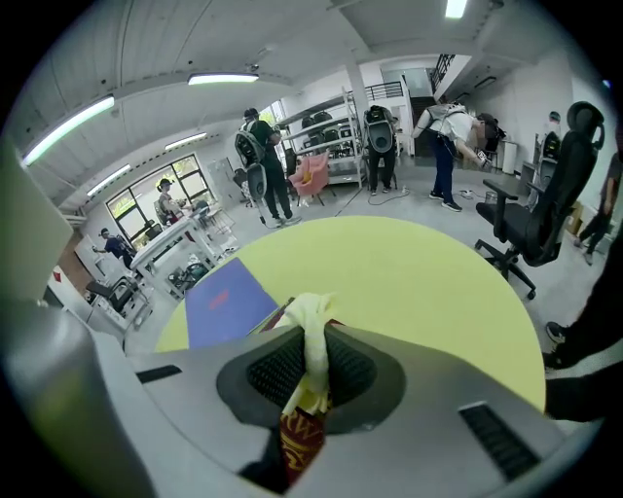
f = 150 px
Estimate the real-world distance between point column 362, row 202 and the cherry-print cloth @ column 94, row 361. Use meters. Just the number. Not in frame
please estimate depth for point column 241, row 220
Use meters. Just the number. 3.49
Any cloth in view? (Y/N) Y
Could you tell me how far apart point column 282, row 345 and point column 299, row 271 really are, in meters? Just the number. 0.18
